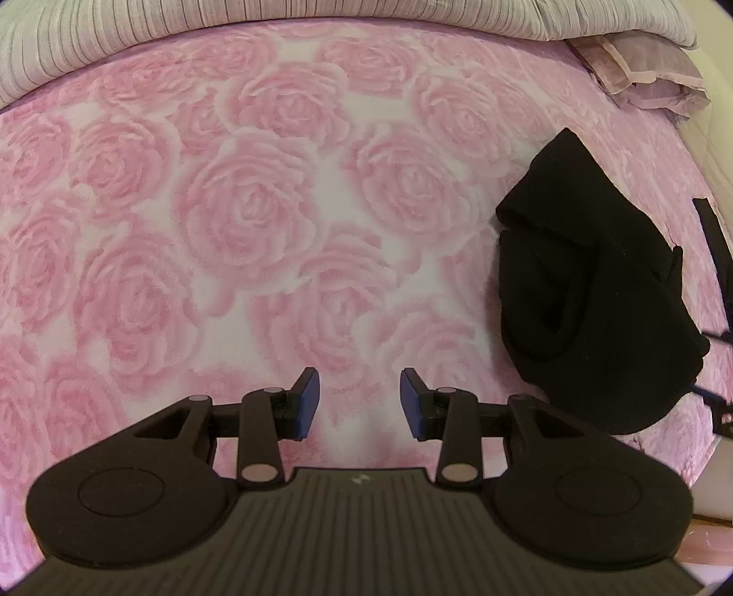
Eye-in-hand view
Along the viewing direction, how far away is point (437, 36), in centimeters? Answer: About 39.8 cm
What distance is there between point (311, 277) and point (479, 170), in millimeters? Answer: About 218 mm
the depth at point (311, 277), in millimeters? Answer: About 262 mm
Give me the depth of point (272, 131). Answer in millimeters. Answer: About 293 mm
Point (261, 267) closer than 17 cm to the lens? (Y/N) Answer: N
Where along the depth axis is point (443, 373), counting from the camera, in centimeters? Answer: About 26.0 cm
